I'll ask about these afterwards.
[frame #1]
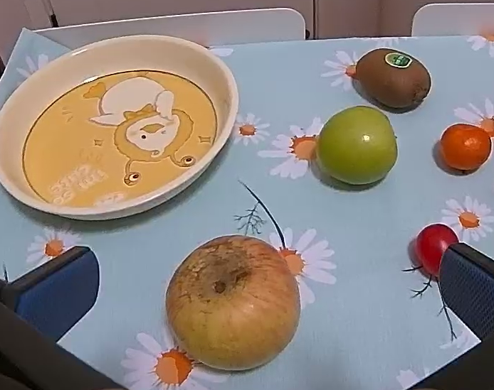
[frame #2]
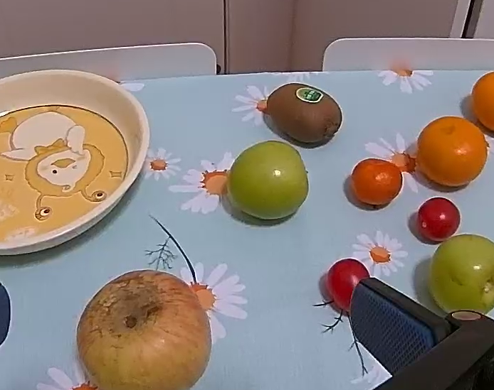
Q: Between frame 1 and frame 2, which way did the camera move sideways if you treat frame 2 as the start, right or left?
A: Left.
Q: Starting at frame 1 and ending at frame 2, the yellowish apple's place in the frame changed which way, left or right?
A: Left.
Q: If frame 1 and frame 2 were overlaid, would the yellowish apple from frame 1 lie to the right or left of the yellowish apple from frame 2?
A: Right.
